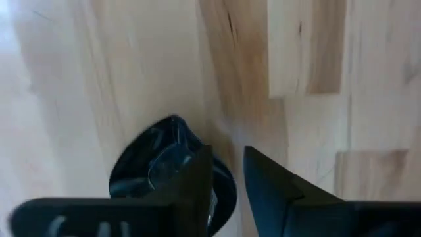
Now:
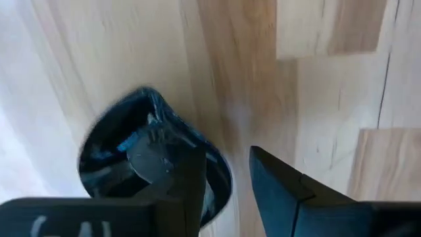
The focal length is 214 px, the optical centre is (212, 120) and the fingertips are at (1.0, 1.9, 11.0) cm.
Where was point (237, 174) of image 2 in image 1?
[240, 190]
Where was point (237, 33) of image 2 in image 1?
[241, 78]
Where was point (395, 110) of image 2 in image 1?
[361, 137]
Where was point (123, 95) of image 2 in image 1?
[151, 123]
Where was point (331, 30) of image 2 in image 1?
[307, 78]
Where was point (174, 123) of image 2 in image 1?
[192, 143]
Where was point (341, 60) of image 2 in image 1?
[316, 99]
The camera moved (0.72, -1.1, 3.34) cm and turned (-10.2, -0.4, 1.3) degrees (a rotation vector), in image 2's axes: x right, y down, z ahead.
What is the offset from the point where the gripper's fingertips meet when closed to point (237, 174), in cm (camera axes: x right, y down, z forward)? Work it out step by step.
Same point in image 1: (240, 190)
Lens distortion: small
Corrected for the turn = (240, 190) rotated by (10.2, 0.4, -1.3) degrees = (241, 149)
Disparity in y = 149 − 174 = -25 px
Pixels from centre = 149 − 120 = 29 px
Depth = (focal length × move down − pixels from centre × move ahead) / disparity = (214 × (-1.1) − 29 × 3.34) / (-25) = (-235.4 − 96.86) / (-25) = -332.26 / (-25) = 13.3 cm
Right of the camera = (x − centre x) × depth / focal length = (237 − 212) × 13.3 / 214 = 1.6 cm
Down from the camera = (y − centre y) × depth / focal length = (174 − 120) × 13.3 / 214 = 3.4 cm
From the fingertips = (right, down, depth) − fingertips = (1.6, 3.4, 13.3) − (1.0, 1.9, 11.0) = (0.6, 1.5, 2.3) cm
Between the fingers? no
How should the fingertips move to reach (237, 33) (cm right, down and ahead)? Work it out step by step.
Same point in image 1: (241, 78)
Lens distortion: small
Corrected for the turn = (241, 78) rotated by (10.2, 0.4, -1.3) degrees = (243, 36)
Disparity in x = 243 − 237 = 6 px, too small to triangulate
Depth by eye ≈ 10.5 cm
Right of the camera = (x − centre x) × depth / focal length = (237 − 212) × 10.5 / 214 = 1.2 cm
Down from the camera = (y − centre y) × depth / focal length = (33 − 120) × 10.5 / 214 = -4.3 cm
From the fingertips = (right, down, depth) − fingertips = (1.2, -4.3, 10.5) − (1.0, 1.9, 11.0) = (0.2, -6.2, -0.5) cm
Between the fingers? no
